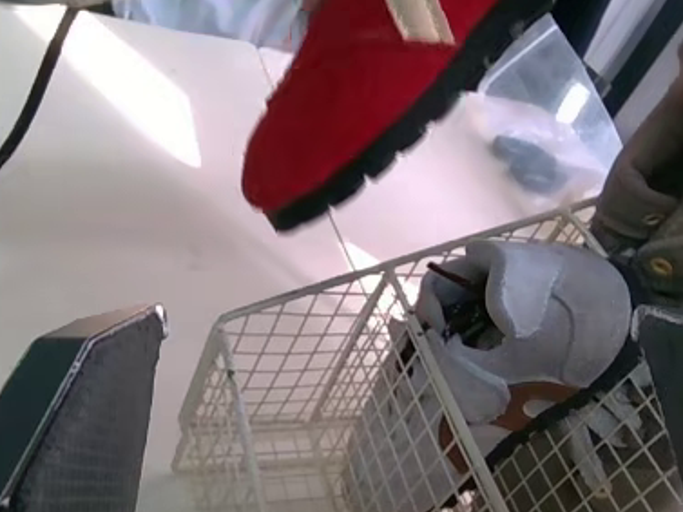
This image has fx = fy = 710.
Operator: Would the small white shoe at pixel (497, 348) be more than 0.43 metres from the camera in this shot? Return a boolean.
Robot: false
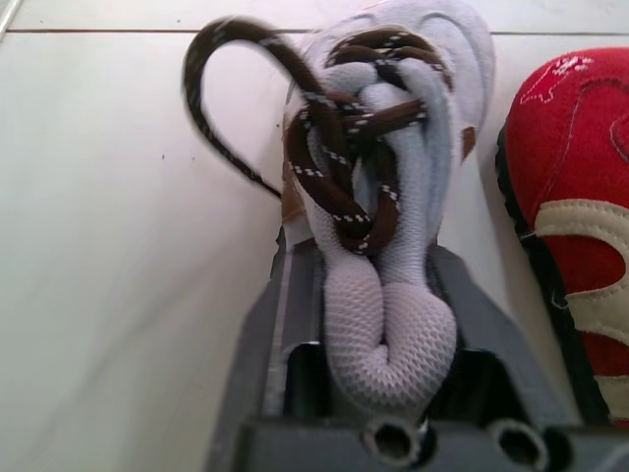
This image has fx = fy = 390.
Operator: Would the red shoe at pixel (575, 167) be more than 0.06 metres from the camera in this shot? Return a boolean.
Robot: true
